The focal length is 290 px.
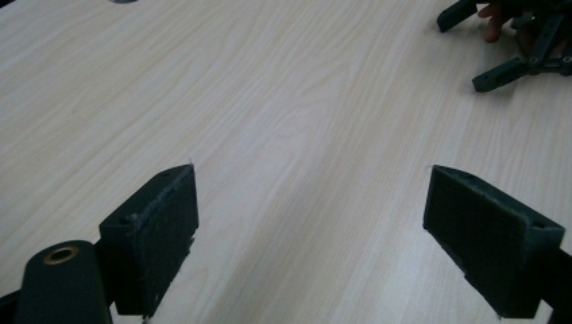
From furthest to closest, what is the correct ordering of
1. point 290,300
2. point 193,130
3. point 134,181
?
point 193,130, point 134,181, point 290,300

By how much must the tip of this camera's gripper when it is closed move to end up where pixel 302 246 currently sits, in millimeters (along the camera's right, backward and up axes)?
(3, -101, -54)

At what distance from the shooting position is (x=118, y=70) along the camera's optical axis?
0.288m

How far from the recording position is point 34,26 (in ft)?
1.028

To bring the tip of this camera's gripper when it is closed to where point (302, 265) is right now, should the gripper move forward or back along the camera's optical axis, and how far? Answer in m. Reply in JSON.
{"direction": "forward", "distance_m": 0.095}

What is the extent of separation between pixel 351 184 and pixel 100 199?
0.197 meters

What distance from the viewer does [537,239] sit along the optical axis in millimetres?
62

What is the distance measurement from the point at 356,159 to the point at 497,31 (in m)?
0.250

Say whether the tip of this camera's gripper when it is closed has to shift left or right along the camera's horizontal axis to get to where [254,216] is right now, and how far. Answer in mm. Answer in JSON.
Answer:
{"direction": "left", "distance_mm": 34}

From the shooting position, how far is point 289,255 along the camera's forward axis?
211 millimetres

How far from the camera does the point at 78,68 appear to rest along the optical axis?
28.7cm

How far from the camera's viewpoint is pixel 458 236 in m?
0.082

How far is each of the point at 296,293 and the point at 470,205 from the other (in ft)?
0.493

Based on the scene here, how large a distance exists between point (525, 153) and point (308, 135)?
7.91 inches

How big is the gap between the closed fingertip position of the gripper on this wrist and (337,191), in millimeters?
129

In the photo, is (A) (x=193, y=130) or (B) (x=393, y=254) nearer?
(B) (x=393, y=254)

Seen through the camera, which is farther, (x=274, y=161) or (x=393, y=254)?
(x=274, y=161)

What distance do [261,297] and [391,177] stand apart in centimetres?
14.1

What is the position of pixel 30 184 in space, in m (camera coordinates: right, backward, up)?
(-0.199, -0.226, -0.017)

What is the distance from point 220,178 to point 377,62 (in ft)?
0.678

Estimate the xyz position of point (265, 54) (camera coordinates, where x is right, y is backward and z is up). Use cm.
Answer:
(-2.2, -30.9, 11.3)

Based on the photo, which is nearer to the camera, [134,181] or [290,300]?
[290,300]

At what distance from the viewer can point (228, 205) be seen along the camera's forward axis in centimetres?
22.6

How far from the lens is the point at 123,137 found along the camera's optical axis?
0.250 metres

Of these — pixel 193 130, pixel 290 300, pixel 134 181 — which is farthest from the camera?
pixel 193 130

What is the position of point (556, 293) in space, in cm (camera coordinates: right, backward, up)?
(5.7, -6.2, -2.8)

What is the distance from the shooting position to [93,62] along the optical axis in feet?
0.956
